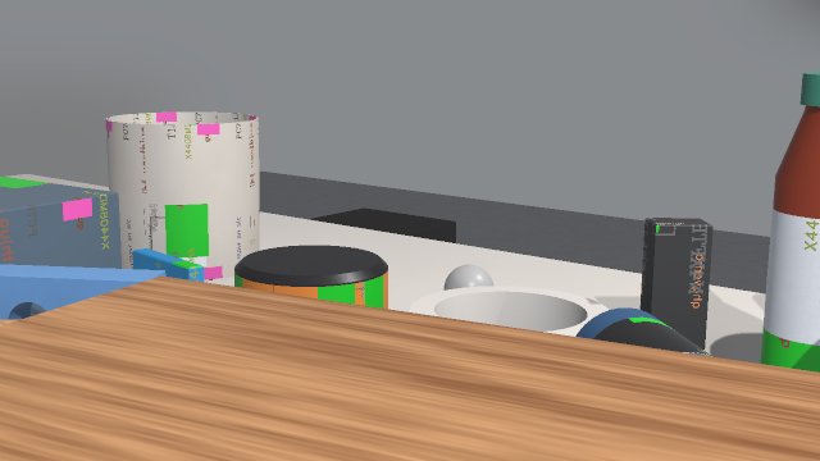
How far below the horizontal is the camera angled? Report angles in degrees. 11°.
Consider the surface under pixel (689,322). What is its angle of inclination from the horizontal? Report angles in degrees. 90°.
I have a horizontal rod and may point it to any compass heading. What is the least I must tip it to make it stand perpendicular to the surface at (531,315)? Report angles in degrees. 0°.
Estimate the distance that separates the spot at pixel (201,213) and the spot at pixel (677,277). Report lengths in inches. 12 inches.
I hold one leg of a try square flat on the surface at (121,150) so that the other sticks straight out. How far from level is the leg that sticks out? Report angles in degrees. 0°.
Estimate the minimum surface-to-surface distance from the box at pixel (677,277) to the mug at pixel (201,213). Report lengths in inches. 11 inches.
